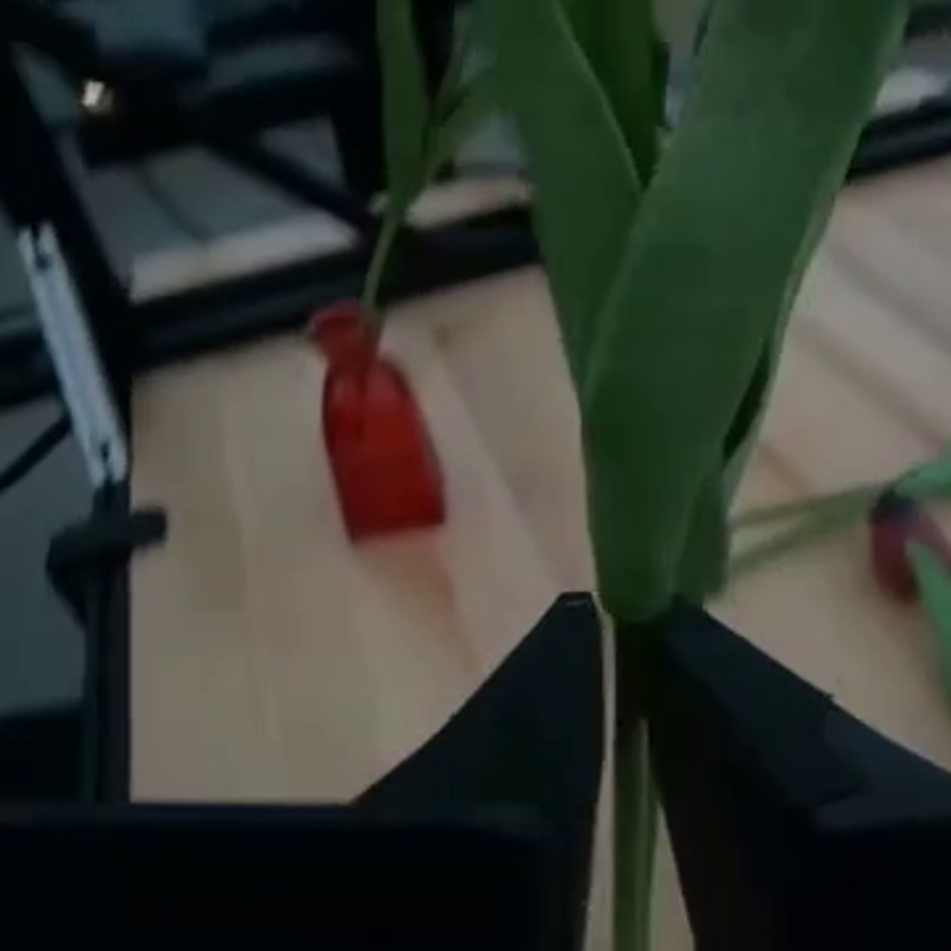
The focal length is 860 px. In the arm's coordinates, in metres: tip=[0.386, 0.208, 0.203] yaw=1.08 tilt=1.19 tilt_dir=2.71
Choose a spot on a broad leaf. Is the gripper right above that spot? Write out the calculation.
Broad leaf: at (685, 344)
Where the gripper would land: (631, 622)
Offset right in the picture ≈ 0.010 m
Offset up in the picture ≈ 0.020 m
Picture right, in the arm's axes = (cos(yaw), sin(yaw)) = (cos(1.08), sin(1.08)) = (0.471, 0.882)
Picture up, in the arm's axes = (-sin(yaw), cos(yaw)) = (-0.882, 0.471)
Move = offset right × picture right + offset up × picture up = 0.010 × (0.471, 0.882) + 0.020 × (-0.882, 0.471) = (-0.013, 0.018) m
Target = tip + move = (0.386, 0.208) + (-0.013, 0.018) = (0.373, 0.226) m
Distance to move = √((-0.013)² + 0.018²) = 0.022 m
Lined up (within 0.02 m)? 0.022 ≥ 0.02, so no
